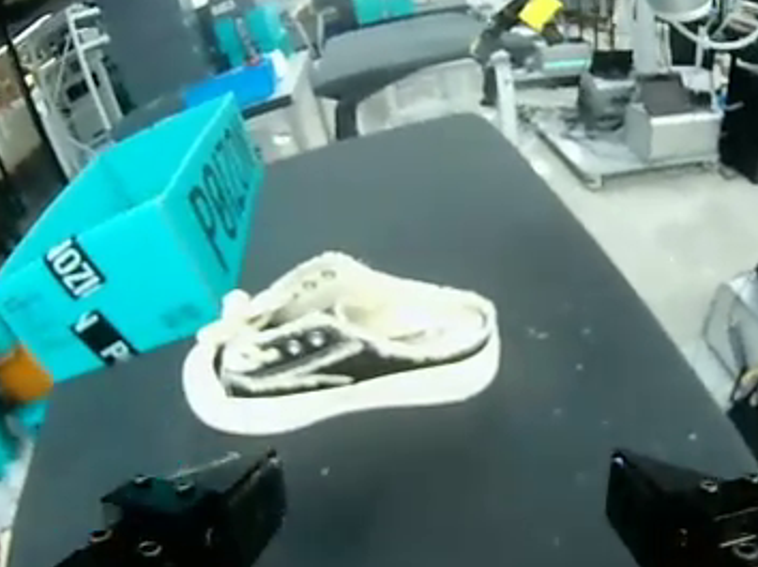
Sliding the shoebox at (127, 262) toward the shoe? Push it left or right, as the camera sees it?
right

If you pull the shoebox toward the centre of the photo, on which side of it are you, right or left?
right

